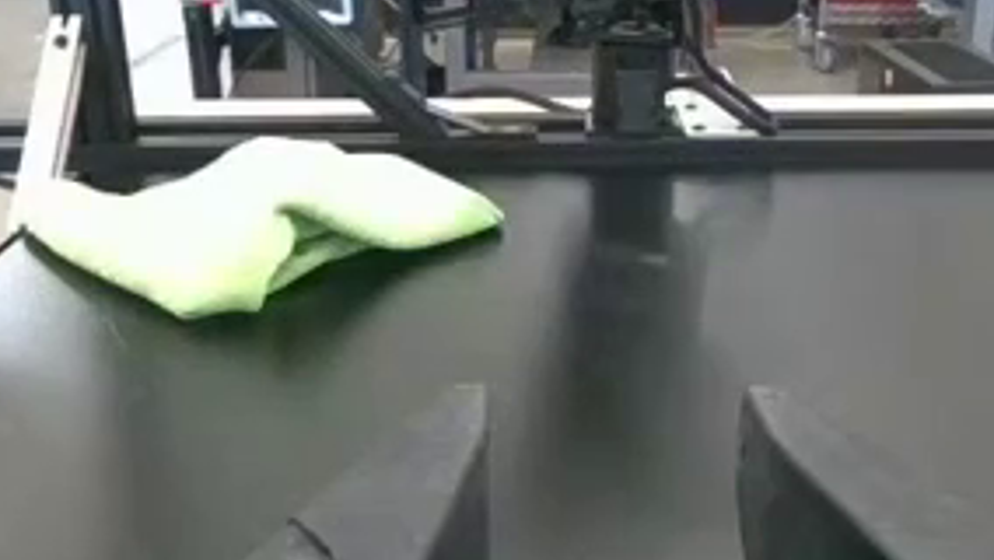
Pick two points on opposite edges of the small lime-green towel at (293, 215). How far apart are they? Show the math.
Actual size ≈ 20.8 cm
Edge pixels: (74, 263), (450, 181)
Apparent size = √((450 − 74)² + (263 − 181)²) = 385 px
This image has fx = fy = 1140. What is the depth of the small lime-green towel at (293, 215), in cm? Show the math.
Depth = focal length × actual size / apparent size = 1140 × 20.8 / 385 = 61.6 cm
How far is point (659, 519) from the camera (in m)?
0.393
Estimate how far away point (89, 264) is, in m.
0.595
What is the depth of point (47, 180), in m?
0.702
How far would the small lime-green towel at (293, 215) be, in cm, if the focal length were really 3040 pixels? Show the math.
Depth = focal length × actual size / apparent size = 3040 × 20.8 / 385 = 164.2 cm
